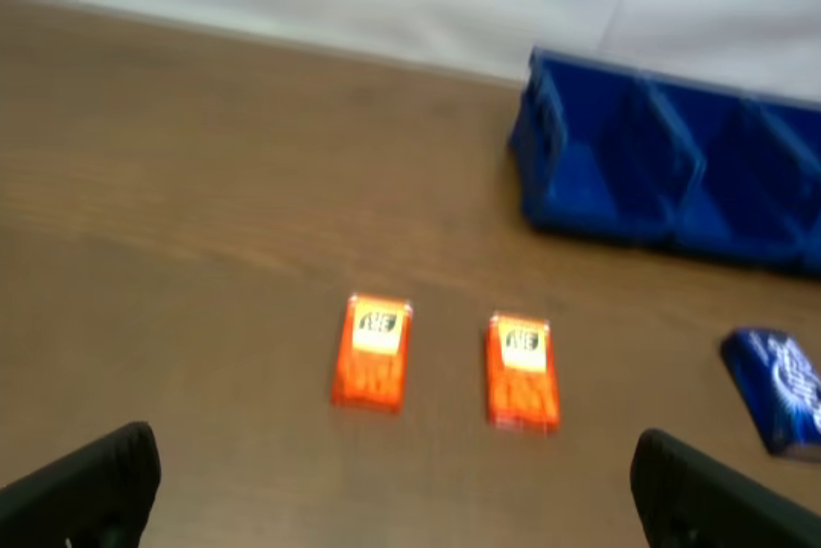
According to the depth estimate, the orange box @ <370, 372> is 0.26 meters from the camera.
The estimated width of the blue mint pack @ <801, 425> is 0.04 meters.
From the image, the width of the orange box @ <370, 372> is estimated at 0.04 meters.
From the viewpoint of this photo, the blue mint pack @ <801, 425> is 0.27 meters away.
